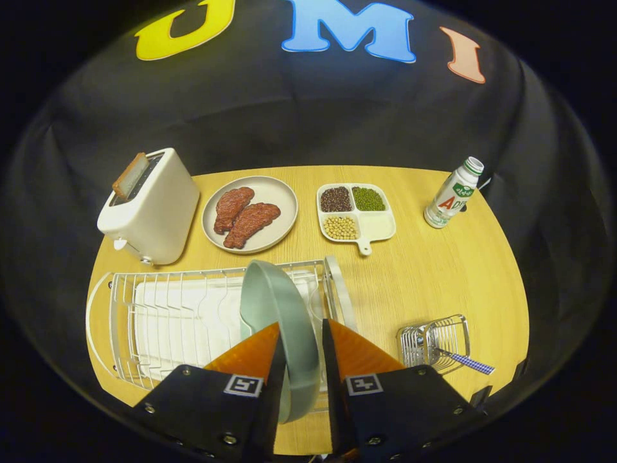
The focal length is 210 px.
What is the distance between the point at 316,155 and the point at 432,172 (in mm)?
369

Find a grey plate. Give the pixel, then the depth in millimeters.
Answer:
(249, 213), 418 millimeters

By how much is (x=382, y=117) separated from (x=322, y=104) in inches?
7.15

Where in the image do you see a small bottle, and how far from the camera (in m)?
(454, 192), 0.327 m

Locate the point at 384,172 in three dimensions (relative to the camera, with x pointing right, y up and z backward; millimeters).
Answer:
(206, 187, -533)

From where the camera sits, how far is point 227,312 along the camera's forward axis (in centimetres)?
30.2

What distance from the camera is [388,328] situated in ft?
0.973

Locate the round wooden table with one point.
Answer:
(438, 283)

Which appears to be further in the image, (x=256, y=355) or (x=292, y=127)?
(x=292, y=127)

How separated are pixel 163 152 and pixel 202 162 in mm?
239

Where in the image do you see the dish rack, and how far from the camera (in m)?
[162,316], 0.284 m

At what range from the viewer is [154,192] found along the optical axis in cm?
29.0

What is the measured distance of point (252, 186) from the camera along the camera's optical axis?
48.0 cm

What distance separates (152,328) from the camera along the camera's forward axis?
266mm

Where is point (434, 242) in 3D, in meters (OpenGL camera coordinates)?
(0.273, -0.024, -0.398)

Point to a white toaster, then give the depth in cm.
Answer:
(152, 209), 28.4 cm

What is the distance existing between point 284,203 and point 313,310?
25.6cm

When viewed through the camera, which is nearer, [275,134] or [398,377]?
[398,377]

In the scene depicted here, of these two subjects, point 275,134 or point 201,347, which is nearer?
point 201,347

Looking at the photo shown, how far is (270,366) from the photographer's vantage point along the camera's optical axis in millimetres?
80

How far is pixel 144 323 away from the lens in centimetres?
26.8

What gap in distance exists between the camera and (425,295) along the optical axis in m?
0.329
